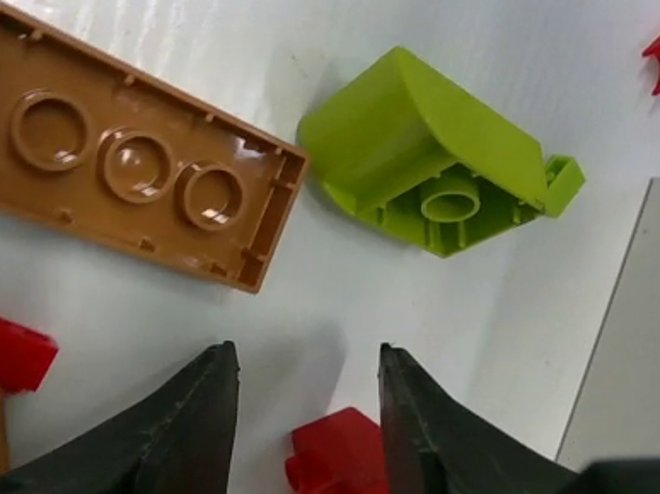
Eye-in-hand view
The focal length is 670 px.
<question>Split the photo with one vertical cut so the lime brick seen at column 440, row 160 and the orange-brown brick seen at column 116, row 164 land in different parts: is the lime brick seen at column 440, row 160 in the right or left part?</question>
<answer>right</answer>
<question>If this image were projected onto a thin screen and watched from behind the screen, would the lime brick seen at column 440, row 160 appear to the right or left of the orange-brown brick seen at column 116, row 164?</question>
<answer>left</answer>
